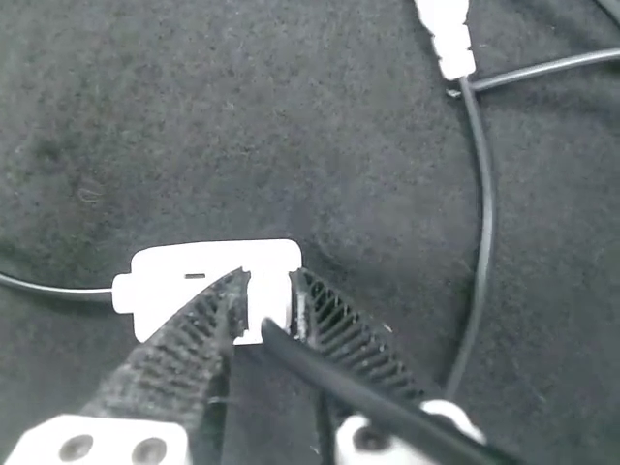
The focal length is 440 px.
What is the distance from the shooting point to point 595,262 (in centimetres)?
14.3

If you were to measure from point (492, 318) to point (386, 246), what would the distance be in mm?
42

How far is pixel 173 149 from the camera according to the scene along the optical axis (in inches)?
5.62

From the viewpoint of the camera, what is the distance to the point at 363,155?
0.142m

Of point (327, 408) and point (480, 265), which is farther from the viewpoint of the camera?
point (480, 265)

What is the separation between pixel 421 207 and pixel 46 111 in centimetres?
12.5

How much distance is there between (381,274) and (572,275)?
0.062m

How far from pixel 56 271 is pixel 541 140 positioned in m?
0.163

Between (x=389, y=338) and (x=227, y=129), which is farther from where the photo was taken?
(x=227, y=129)

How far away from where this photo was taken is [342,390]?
83 mm

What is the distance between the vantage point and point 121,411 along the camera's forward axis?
0.261 feet

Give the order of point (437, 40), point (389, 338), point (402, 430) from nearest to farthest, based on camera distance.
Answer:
point (402, 430), point (389, 338), point (437, 40)

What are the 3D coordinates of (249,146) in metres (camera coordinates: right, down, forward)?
(-0.018, -0.026, 0.142)

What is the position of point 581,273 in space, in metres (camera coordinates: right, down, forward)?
(0.090, 0.016, 0.143)

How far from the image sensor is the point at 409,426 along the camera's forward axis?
0.241ft

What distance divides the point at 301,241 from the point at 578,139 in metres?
0.094

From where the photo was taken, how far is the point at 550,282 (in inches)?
5.66

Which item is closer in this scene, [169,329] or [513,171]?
[169,329]

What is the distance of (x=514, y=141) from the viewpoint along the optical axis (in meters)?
0.140

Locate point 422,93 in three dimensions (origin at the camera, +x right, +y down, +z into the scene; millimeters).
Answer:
(38, -42, 140)

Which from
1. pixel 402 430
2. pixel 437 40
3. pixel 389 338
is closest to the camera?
pixel 402 430

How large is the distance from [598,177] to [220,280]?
12.2 centimetres

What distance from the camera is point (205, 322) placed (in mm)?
104
